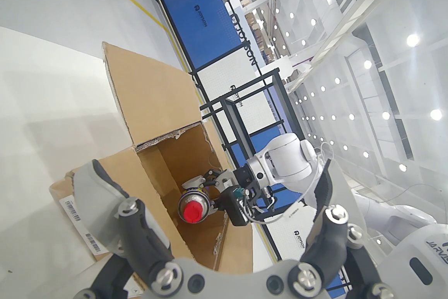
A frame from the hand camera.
(1) Of the barcode label located at (67, 203) and the spray can located at (193, 208), which one is farther from the camera?
[A] the spray can
[B] the barcode label
Solution: [A] the spray can
(2) In this image, is the spray can located at (193, 208) narrower than 13 cm?
[A] Yes
[B] No
Solution: [A] Yes
